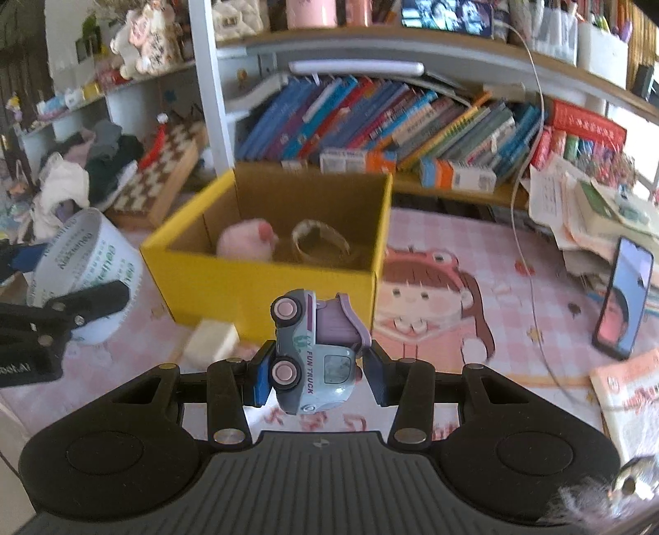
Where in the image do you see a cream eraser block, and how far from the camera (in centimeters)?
(210, 342), 29.5 centimeters

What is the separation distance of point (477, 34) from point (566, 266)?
0.386 m

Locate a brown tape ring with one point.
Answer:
(319,243)

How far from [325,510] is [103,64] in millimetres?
1004

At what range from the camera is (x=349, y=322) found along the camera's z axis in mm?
128

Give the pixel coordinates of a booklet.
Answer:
(630, 395)

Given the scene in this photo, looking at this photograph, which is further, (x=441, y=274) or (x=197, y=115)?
(x=197, y=115)

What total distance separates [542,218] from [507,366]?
229mm

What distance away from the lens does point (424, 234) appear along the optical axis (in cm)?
47.4

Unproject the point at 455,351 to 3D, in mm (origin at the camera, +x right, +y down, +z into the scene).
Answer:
(146, 83, 301)

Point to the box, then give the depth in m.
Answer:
(264, 284), 0.257 m

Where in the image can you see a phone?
(626, 296)

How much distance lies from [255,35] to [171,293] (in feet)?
1.490

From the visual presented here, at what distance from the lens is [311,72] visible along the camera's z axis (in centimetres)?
40.6

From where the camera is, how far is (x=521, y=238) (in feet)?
1.501

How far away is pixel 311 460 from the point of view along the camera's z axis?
0.050 meters

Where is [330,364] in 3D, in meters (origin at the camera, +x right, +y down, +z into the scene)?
(0.004, 0.035, 0.117)

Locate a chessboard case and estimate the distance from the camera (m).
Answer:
(165, 177), 0.533 m

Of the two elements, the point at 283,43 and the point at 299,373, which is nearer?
the point at 299,373

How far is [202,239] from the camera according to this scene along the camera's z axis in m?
0.379

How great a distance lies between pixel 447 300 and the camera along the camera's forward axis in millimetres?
359

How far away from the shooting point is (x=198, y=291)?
290 mm

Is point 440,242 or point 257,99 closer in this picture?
point 440,242
